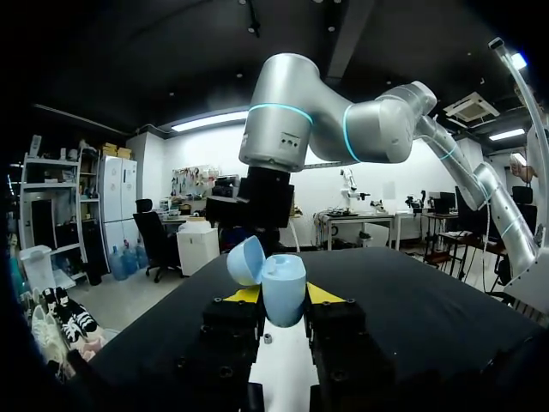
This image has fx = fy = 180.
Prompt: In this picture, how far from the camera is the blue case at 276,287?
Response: Approximately 0.09 m.

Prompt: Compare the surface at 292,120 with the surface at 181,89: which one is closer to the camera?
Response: The surface at 292,120.

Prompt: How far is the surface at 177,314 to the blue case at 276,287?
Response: Approximately 0.29 m.

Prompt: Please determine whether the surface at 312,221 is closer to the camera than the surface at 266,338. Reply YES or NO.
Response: NO.

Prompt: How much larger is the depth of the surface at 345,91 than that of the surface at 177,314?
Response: Approximately 2.34 m.

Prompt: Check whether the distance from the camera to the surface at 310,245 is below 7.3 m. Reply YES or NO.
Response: YES.

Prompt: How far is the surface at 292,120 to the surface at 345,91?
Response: Approximately 3.37 m.

